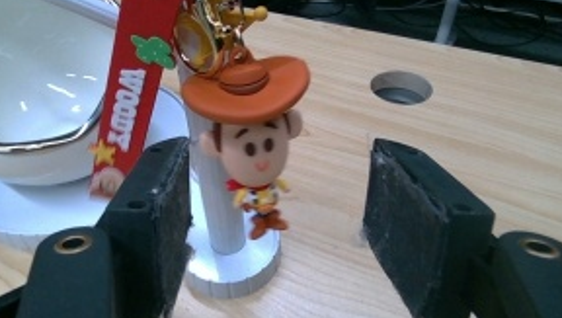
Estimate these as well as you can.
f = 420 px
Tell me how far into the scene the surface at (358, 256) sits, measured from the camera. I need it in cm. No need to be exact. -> 24 cm.
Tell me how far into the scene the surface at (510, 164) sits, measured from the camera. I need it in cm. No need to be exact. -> 30 cm.
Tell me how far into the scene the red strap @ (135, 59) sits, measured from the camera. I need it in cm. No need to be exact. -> 13 cm.
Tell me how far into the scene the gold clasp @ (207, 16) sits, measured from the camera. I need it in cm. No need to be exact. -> 12 cm.
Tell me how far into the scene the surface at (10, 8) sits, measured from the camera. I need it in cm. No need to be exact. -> 24 cm.
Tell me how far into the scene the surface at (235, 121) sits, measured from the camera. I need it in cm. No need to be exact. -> 12 cm.
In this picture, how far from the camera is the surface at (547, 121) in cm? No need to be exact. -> 33 cm.
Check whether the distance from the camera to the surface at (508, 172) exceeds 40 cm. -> No.
